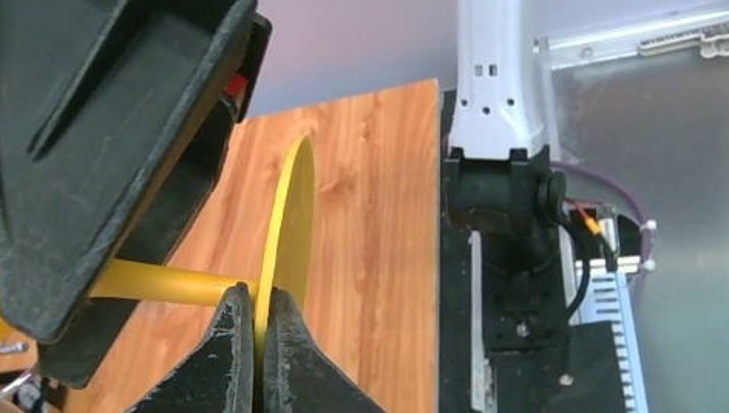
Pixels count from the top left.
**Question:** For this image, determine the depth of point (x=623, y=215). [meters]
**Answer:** 0.642 m

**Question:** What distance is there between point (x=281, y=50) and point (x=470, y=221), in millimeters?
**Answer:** 422 mm

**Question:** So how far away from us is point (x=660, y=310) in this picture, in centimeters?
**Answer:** 57.8 cm

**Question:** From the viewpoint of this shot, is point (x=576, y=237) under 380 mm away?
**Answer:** no

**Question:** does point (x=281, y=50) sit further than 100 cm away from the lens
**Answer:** no

